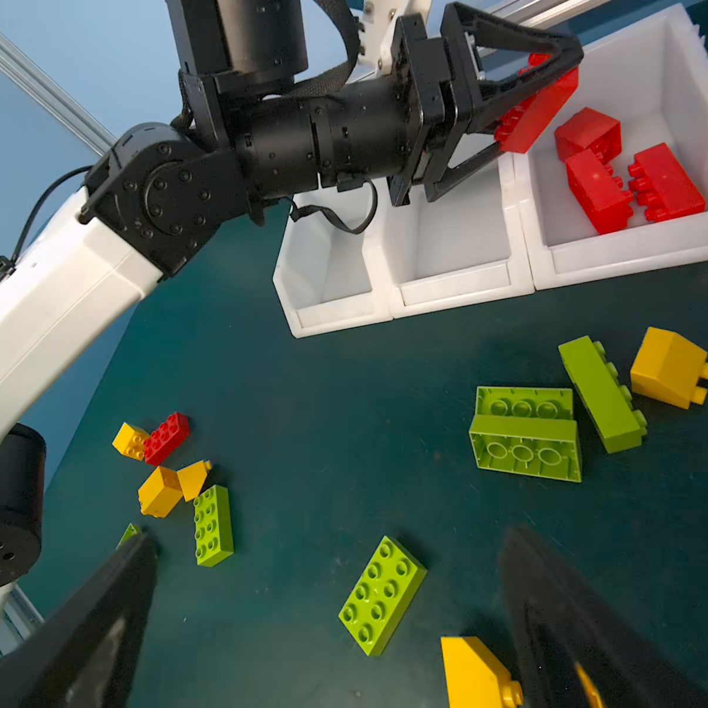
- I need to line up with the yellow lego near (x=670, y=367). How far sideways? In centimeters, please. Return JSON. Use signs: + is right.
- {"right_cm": 21.3}
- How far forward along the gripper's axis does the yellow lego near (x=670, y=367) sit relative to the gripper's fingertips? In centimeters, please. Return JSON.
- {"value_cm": 14.8}
